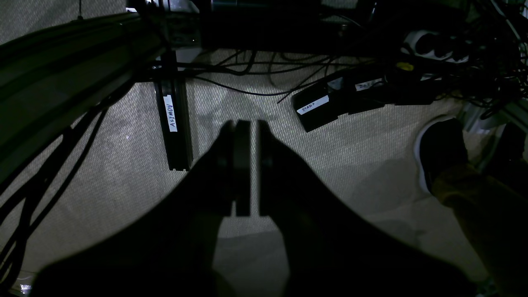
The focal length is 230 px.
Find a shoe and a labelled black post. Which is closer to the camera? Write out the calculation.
Shoe: at (439, 150), depth ≈ 63.3 cm
Labelled black post: at (170, 113), depth ≈ 57.1 cm
Depths: 57.1 < 63.3
Closer to the camera: labelled black post
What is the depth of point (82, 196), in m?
0.717
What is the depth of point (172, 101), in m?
0.551
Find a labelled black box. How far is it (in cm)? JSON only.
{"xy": [315, 109], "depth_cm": 57.9}
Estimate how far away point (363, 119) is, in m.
0.630
